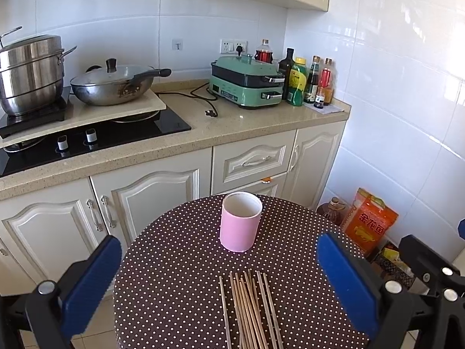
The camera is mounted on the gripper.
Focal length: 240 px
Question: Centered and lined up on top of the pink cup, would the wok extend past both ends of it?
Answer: yes

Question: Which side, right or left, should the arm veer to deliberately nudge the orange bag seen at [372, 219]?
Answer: right

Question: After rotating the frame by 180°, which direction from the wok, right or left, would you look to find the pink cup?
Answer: left

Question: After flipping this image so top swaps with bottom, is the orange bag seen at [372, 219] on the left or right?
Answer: right

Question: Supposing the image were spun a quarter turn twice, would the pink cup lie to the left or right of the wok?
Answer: left

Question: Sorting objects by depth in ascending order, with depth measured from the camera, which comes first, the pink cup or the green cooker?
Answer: the pink cup

